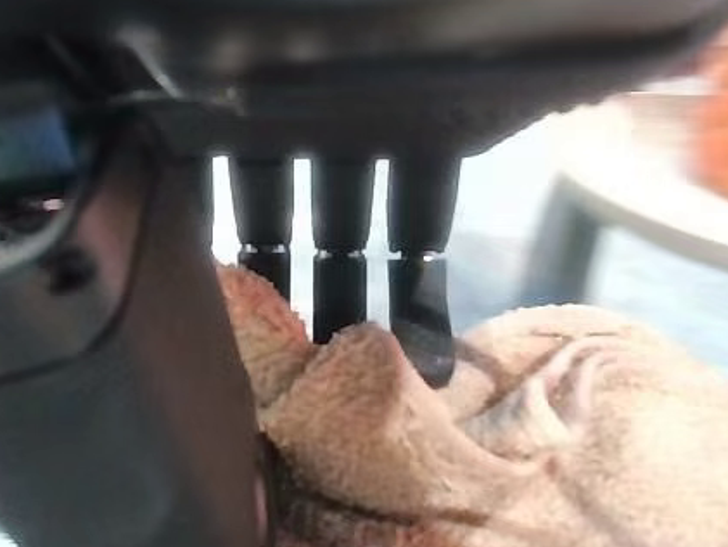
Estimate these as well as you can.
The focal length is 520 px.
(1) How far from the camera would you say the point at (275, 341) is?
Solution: 4.1 inches
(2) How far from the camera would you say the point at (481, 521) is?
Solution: 4.1 inches
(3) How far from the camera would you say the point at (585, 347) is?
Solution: 5.4 inches
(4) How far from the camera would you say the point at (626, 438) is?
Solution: 4.9 inches
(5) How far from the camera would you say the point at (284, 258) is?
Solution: 5.4 inches
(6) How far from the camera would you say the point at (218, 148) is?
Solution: 2.9 inches
